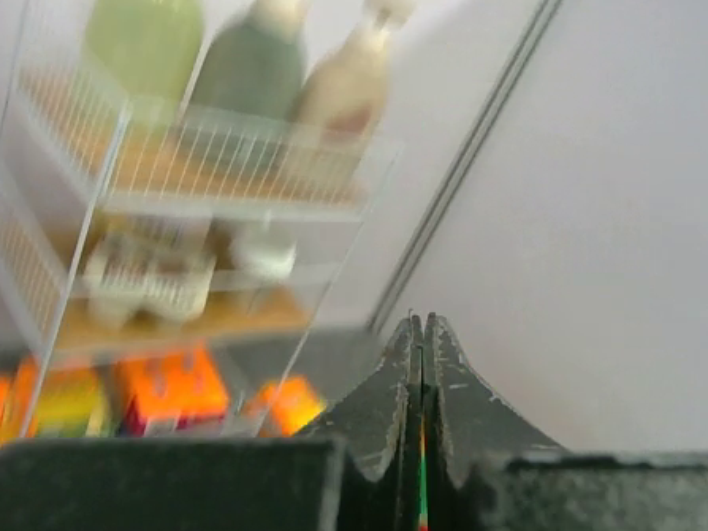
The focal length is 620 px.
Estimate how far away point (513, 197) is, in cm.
112.8
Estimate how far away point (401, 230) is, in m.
1.219
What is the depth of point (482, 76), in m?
1.100
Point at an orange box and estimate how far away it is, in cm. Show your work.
Pixel: (173, 390)
Edge pixels: (122, 400), (222, 382)
Apparent size = √((222 − 122)² + (400 − 382)²) = 102 px
Actual size ≈ 11.3 cm
Depth = focal length × actual size ÷ apparent size = 620 × 11.3 ÷ 102 = 68.7 cm
